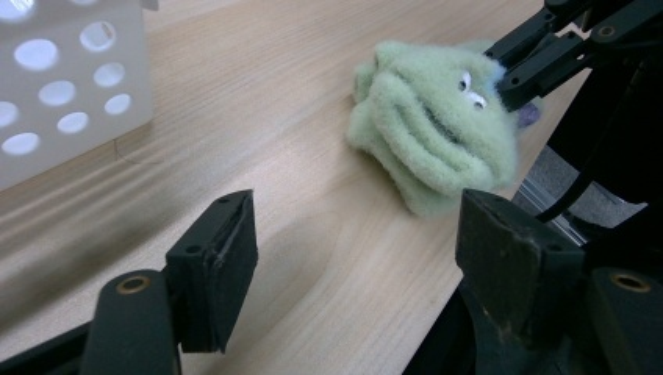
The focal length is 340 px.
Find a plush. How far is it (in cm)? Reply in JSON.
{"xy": [433, 125], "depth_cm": 14.3}
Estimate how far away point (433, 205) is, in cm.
15.9
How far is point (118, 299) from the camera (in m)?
0.06
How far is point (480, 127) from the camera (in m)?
0.14
